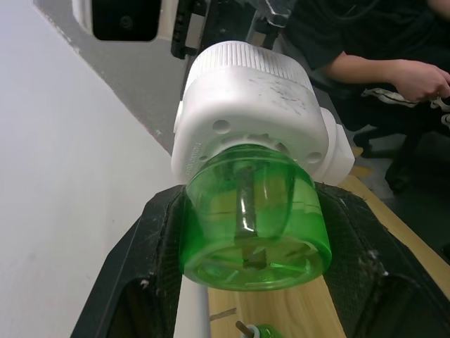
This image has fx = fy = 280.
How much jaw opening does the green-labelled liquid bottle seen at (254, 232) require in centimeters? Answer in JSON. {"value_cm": 3.7}
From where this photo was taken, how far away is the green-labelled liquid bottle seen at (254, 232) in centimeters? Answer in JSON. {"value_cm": 6.6}
